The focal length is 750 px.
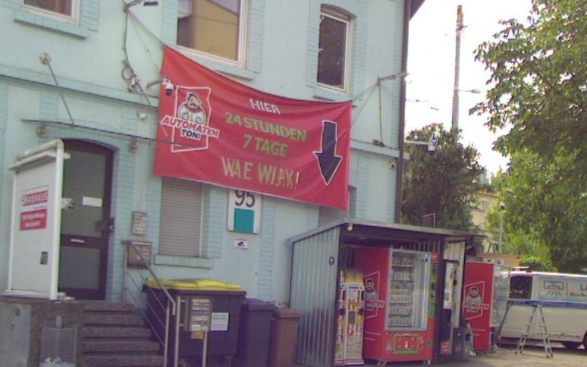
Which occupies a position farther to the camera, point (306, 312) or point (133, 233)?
point (306, 312)

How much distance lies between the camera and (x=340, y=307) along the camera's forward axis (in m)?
12.5

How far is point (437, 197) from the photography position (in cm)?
2279

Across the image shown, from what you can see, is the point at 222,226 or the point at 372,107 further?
the point at 372,107

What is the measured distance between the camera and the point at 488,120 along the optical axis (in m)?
15.6

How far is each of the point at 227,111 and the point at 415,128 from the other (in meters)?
11.6

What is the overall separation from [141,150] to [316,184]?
3386 mm

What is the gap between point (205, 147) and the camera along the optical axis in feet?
39.4

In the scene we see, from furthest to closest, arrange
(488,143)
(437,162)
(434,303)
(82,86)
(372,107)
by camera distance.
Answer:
(437,162), (488,143), (372,107), (434,303), (82,86)

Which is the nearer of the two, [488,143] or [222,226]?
[222,226]

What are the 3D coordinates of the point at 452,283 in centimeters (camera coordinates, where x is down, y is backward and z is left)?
(195, -1519, -322)

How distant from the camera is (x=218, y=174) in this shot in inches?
478

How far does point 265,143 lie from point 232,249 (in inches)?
71.0

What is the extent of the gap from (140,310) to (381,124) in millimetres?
6160

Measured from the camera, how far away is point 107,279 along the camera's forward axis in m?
11.0

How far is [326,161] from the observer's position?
13.6 meters

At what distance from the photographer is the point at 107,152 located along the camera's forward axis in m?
11.2

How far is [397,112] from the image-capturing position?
1499 centimetres

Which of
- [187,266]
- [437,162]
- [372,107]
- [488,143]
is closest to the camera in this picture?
[187,266]

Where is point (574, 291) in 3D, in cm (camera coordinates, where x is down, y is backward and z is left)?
(266, -1917, -715)

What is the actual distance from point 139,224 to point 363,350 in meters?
4.46

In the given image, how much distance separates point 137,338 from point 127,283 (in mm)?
1228

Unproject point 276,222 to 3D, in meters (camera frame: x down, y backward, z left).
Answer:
(0.66, -13.02, 0.29)
